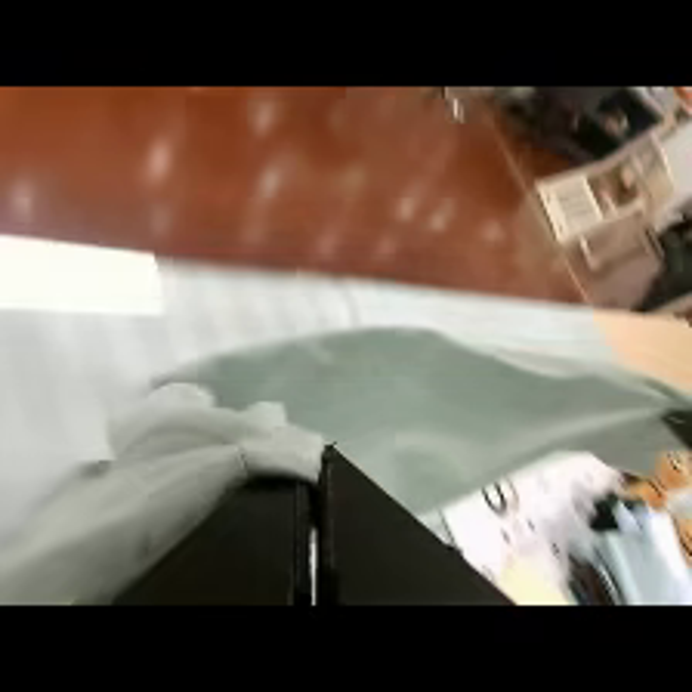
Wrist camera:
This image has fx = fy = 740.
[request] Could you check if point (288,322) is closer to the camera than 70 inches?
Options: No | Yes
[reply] Yes
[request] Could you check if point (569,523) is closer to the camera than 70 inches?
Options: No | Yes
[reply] Yes
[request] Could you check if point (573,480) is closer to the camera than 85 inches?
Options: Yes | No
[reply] Yes
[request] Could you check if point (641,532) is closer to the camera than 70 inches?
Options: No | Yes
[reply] Yes
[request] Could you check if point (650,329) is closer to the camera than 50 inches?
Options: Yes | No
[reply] No
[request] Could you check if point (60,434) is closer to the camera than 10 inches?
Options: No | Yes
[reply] No
